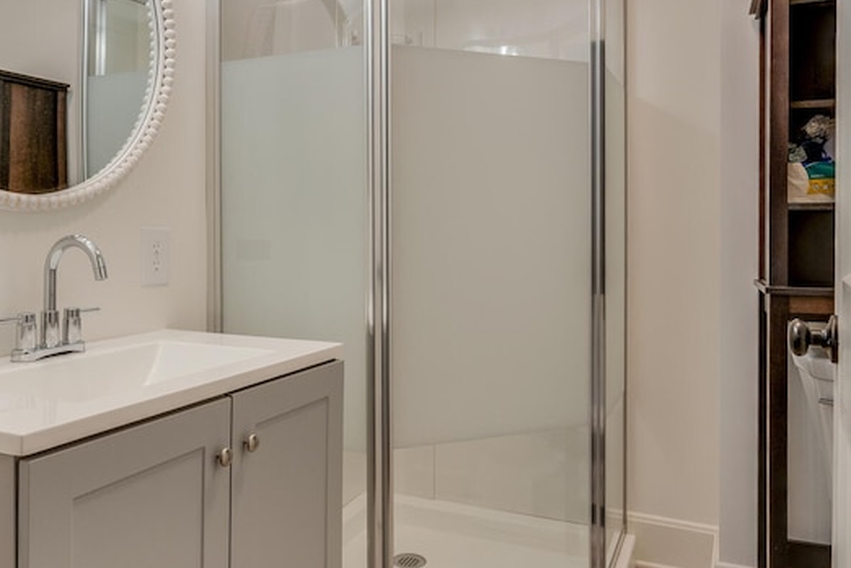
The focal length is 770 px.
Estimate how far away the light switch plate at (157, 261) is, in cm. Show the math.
Edges: (156, 228), (156, 287)
True span: about 14.7 cm
Span in pixels = 287 - 228 = 59 px
Depth = focal length * true span / span in pixels = 770 * 14.7 / 59 = 191.8 cm
